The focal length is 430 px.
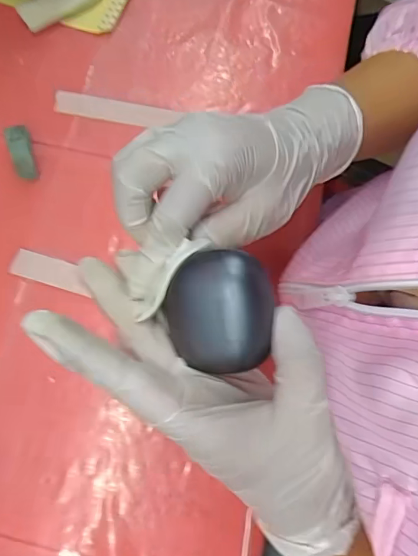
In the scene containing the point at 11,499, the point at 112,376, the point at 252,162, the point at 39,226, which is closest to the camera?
the point at 112,376

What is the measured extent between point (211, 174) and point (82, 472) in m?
0.206

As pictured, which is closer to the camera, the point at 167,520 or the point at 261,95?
the point at 167,520

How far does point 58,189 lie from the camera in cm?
32.9

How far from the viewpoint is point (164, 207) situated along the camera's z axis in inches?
7.80

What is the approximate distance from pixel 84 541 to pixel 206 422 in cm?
15.3

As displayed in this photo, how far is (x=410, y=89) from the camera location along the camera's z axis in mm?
269

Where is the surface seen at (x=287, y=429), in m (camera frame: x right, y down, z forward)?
(0.032, 0.062, 0.179)

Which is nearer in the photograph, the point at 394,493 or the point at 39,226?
the point at 394,493

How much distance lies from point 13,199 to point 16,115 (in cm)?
7.0

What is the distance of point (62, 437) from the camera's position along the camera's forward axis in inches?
11.02

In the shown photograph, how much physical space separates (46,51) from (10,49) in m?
0.032

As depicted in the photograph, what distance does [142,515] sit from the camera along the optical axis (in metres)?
0.273

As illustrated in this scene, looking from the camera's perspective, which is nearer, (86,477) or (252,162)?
(252,162)

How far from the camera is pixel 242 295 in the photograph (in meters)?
0.191

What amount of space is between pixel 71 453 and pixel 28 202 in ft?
0.607

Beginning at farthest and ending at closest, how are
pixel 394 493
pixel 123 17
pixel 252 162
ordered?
pixel 123 17 > pixel 252 162 > pixel 394 493

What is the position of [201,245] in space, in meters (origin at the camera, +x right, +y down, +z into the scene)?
(-0.003, -0.015, 0.204)

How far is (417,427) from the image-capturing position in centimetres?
16.9

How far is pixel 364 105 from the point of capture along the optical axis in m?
0.272

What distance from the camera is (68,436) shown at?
0.919 ft

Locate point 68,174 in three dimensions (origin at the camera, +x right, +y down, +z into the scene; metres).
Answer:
(-0.110, -0.081, 0.330)

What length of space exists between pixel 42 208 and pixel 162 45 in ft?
0.563
